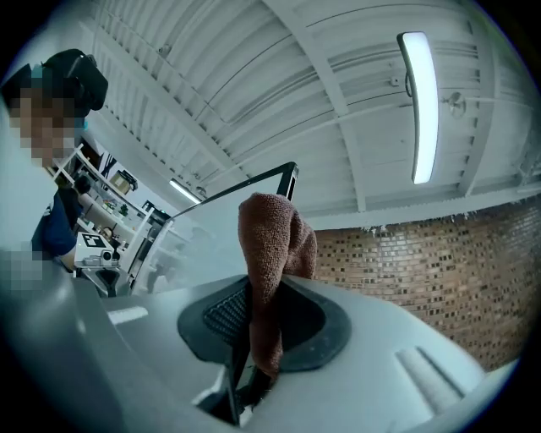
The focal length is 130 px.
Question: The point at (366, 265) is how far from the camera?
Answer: 46.2 in

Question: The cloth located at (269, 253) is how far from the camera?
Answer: 3.7 in

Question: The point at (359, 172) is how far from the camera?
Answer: 47.2 in

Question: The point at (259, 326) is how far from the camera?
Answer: 3.4 in

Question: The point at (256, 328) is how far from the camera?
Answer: 3.4 in

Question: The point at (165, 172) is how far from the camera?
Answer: 86.7 in

